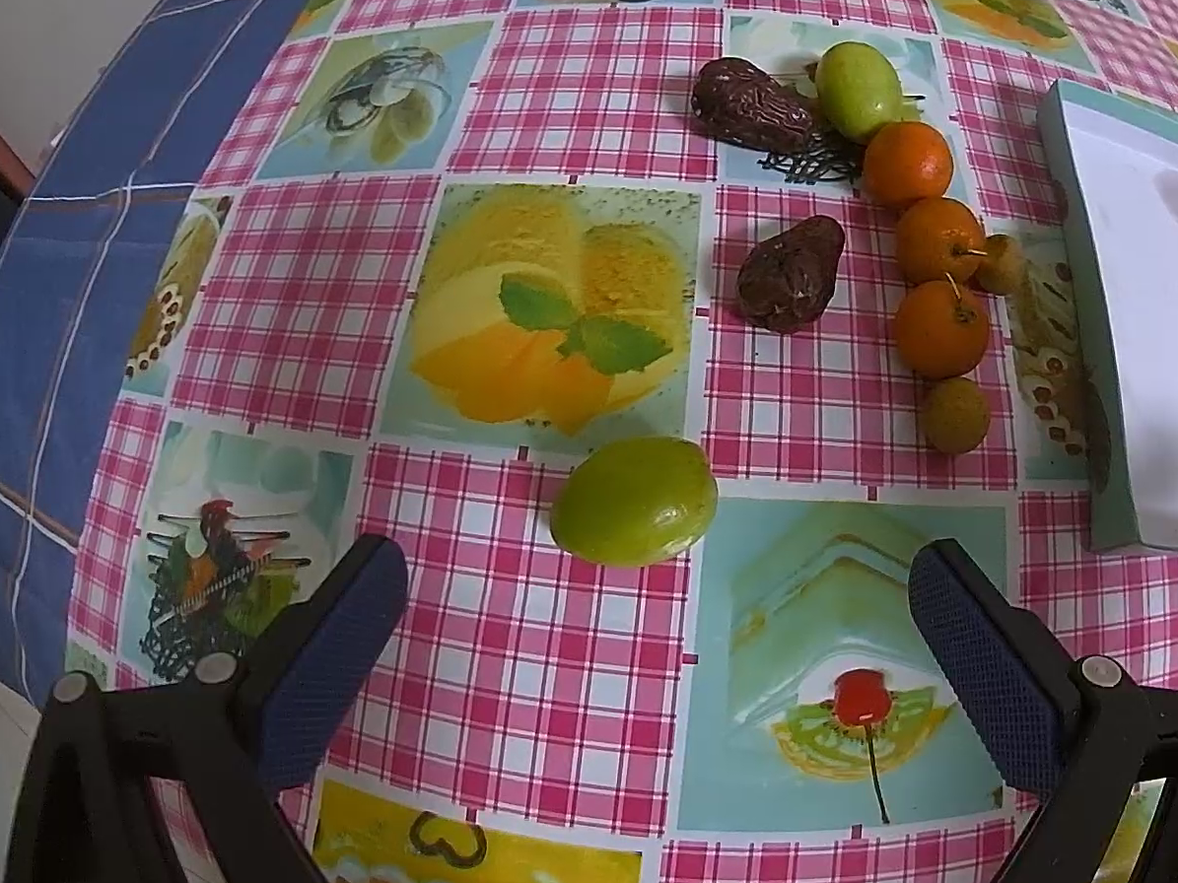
Operator: If this photo were mirrored by mistake, on which side of the small tan fruit located at column 1001, row 270 would the dark brown wrinkled fruit located at column 788, row 275 appear, right or left?
Robot: right
Operator: In the camera's view, which way would the green fruit located at column 640, row 502 need to slide to line up with the small tan fruit located at column 1001, row 270: right or left?
Robot: right
Operator: Which half of a mirrored copy of this photo contains the dark brown wrinkled fruit located at column 788, row 275, left or right?
Robot: left
